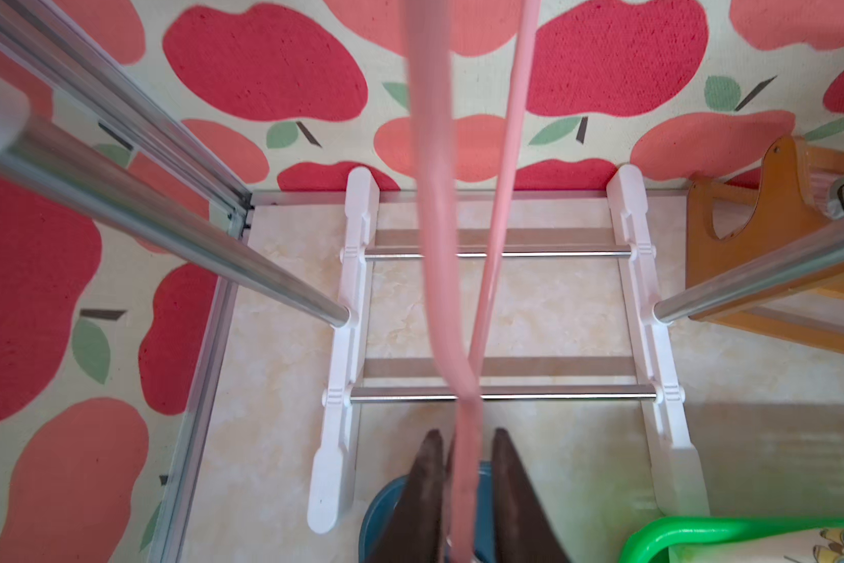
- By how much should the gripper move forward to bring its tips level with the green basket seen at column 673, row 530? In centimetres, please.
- 9.3 cm
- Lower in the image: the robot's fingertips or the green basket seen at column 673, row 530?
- the green basket seen at column 673, row 530
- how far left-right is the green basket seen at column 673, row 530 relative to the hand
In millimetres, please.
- right: 171 mm
